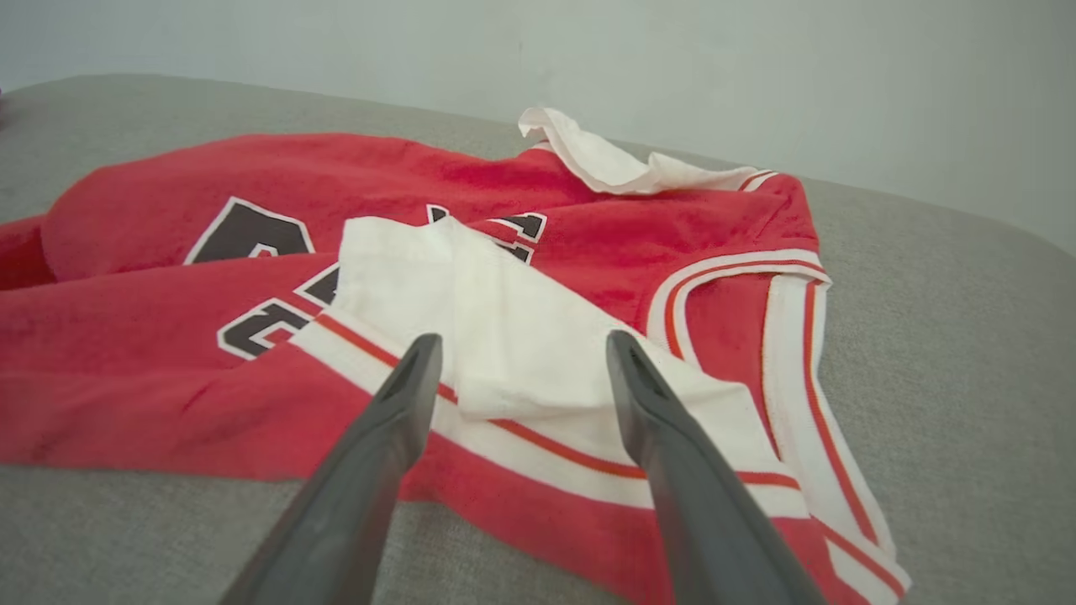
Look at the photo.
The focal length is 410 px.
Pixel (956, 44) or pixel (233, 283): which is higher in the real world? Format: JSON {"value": "pixel (956, 44)"}
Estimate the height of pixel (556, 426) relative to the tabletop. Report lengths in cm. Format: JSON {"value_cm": 1.7}
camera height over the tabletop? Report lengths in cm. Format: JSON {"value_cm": 12.9}
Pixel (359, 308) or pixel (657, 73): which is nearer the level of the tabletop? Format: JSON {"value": "pixel (657, 73)"}
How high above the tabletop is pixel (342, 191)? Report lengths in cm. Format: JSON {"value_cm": 2.8}
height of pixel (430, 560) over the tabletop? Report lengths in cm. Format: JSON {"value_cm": 0.0}
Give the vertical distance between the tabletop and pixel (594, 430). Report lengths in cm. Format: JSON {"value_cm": 1.6}
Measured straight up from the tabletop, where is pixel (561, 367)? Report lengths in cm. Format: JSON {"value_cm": 2.8}
